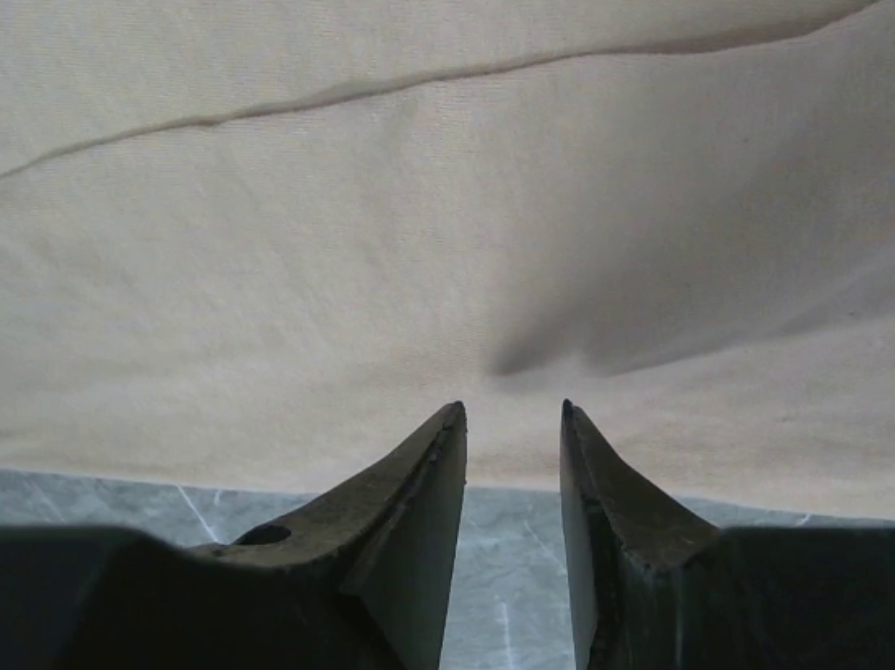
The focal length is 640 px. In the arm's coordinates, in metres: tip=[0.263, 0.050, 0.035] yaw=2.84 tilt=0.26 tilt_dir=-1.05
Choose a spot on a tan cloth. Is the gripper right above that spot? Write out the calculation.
Tan cloth: pixel (765, 252)
Going straight down, the gripper lands at: (532, 350)
Error right in the image ≈ 0.052 m
Error up in the image ≈ 0.036 m
Image right, in the arm's axes = (cos(yaw), sin(yaw)) = (cos(2.84), sin(2.84)) = (-0.955, 0.297)
Image up, in the arm's axes = (-sin(yaw), cos(yaw)) = (-0.297, -0.955)
Move = error right * image right + error up * image up = 0.052 * (-0.955, 0.297) + 0.036 * (-0.297, -0.955) = (-0.060, -0.019) m
New position = tip + move = (0.263, 0.050) + (-0.060, -0.019) = (0.203, 0.031) m
Distance to move = sqrt((-0.060)^2 + (-0.019)^2) = 0.063 m
Lined up (within 0.02 m)? 0.063 >= 0.02, so no
